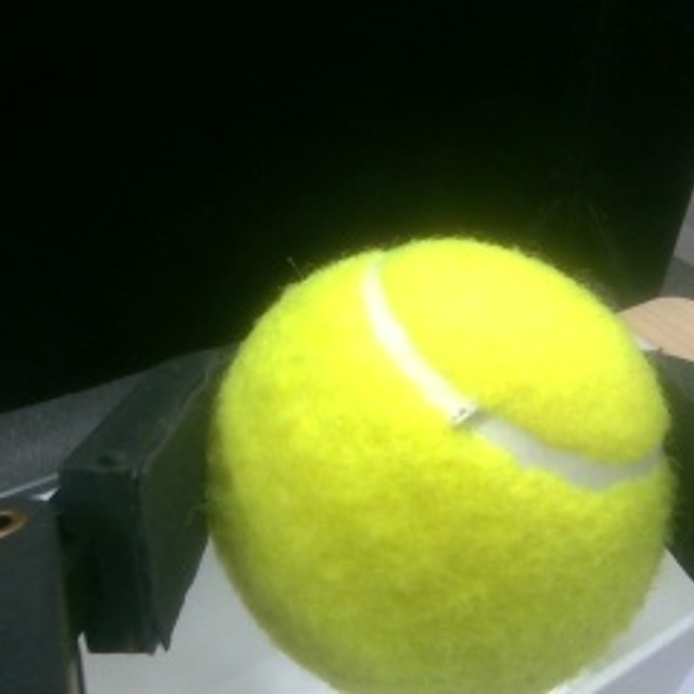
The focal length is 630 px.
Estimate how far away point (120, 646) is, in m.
0.07
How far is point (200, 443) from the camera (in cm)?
8.5
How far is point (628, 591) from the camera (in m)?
0.08
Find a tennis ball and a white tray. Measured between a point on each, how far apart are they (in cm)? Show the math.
Tennis ball: pixel (440, 478), depth ≈ 6.9 cm
White tray: pixel (672, 637), depth ≈ 14.8 cm
Offset across the image ≈ 8.4 cm
Depth offset = 14.8 − 6.9 = 7.9 cm
Distance = √(offset across the image² + depth offset²) = √(8.4² + 7.9²) = 11.5 cm
